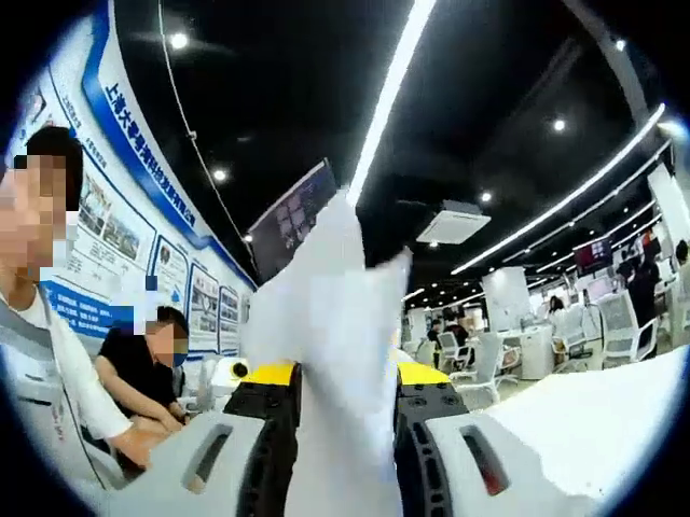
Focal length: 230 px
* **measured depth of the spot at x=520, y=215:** 318.9 centimetres
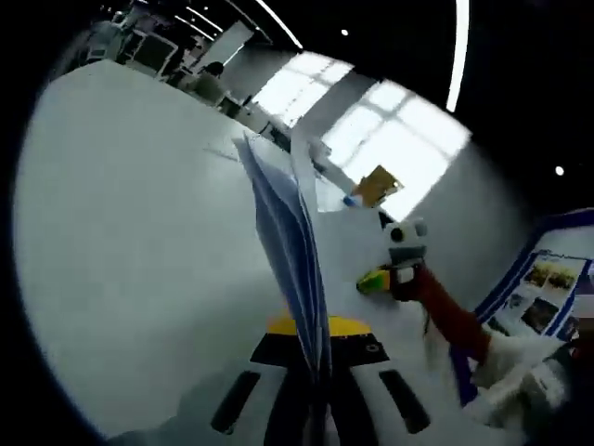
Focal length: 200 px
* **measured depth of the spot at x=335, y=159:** 275.2 centimetres
